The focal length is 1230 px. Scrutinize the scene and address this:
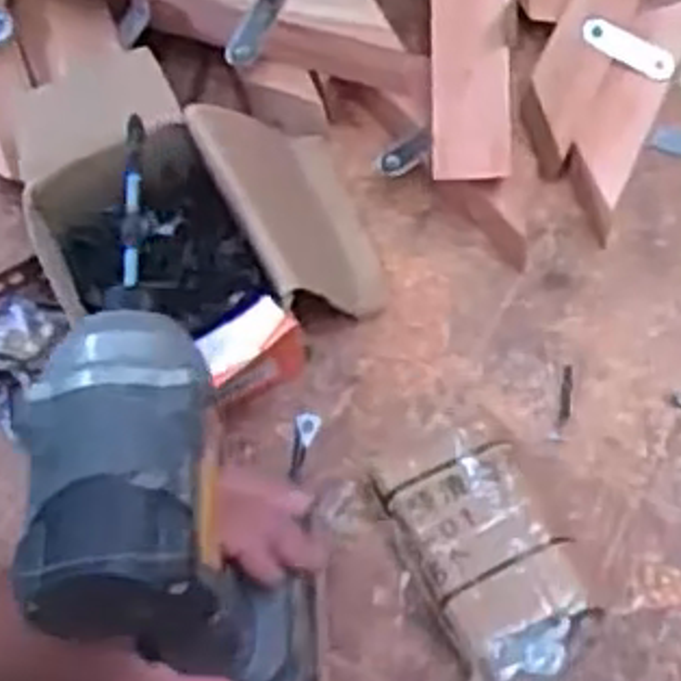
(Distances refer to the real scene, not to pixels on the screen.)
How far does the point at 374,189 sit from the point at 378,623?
249mm

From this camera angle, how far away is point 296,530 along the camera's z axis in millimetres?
543

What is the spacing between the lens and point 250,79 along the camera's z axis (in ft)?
2.317

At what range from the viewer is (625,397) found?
63.6 cm

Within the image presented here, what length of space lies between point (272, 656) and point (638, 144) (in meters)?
0.336

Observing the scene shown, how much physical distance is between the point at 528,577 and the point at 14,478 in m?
0.274

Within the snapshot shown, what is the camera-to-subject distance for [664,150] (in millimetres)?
696

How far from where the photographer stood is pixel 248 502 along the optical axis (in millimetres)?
539

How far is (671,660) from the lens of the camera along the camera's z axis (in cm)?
57.0

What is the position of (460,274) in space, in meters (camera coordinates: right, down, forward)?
(0.067, -0.036, 0.681)

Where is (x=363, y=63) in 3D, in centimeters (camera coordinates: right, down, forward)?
(1.4, -15.0, 67.7)

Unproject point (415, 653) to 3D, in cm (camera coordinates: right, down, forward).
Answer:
(3.6, 15.0, 58.9)

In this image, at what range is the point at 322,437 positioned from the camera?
651 mm

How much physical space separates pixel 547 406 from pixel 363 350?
0.343 feet

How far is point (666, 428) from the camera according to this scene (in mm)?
622

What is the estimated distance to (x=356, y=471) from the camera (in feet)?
2.093
